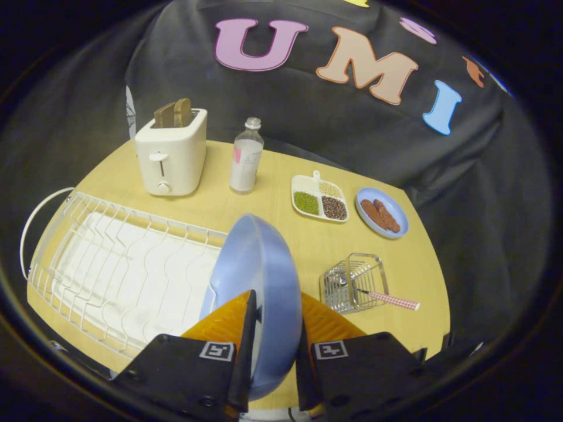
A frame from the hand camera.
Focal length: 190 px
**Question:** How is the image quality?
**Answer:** The image is fairly clear and well lit in the middle, with fisheye distortion and dark edges.

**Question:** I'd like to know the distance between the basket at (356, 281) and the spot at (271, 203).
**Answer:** about 10.8 inches

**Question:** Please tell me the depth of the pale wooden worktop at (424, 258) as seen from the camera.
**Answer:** about 19.2 inches

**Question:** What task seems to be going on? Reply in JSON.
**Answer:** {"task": "moving a blue dish at the dish rack"}

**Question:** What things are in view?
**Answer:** A toaster with bread, a bottle, a divided dish, blue dishes, a dish rack, a wire basket with a utensil, and colourful letters are in view.

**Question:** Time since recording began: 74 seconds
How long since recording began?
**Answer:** 74 seconds

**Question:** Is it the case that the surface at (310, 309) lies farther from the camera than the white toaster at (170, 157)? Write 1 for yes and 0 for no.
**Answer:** 0

